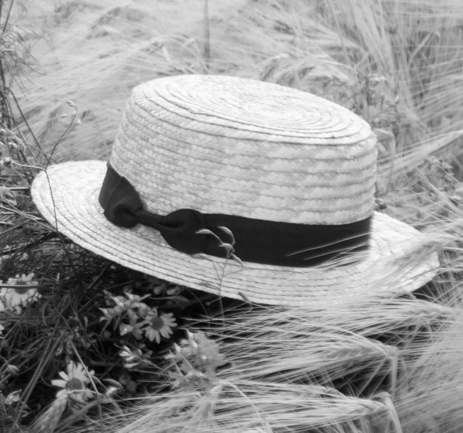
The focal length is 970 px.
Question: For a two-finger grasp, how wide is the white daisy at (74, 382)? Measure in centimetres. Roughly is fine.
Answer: 3 cm

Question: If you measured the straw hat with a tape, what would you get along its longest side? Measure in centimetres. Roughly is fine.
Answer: 29 cm

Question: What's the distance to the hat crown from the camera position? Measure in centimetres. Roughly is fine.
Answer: 72 cm

